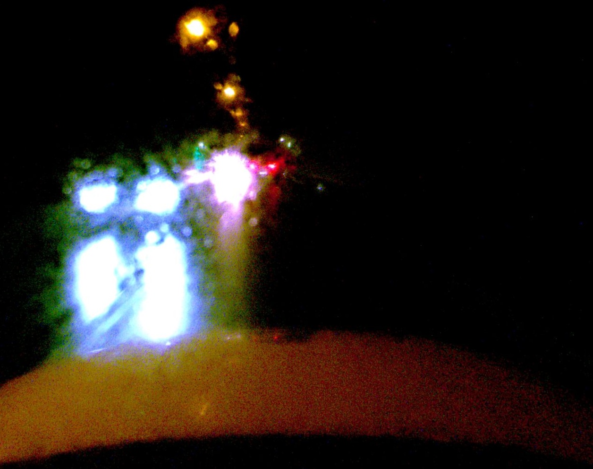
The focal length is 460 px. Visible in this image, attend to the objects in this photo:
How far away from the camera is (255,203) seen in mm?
28870

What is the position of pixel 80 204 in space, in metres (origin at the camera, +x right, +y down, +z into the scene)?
(-7.26, -0.97, 14.94)

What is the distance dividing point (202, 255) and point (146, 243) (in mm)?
5329

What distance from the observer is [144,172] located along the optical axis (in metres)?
12.3

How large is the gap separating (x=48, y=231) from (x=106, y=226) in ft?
7.52

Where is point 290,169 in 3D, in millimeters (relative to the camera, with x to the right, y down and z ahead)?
(-485, -4025, 28857)

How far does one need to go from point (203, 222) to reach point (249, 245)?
2.93m

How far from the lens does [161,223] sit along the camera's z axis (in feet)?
40.9

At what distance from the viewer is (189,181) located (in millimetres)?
12864

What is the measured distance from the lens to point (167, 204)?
41.7 feet

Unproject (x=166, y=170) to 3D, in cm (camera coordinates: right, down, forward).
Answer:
(-365, -172, 1249)

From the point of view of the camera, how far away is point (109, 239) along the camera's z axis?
12020 millimetres

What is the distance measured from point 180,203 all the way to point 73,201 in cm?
453

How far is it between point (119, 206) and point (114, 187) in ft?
1.71

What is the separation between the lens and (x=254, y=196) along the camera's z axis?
28820 mm

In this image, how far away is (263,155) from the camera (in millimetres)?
28599

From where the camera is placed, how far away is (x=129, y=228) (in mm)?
12433
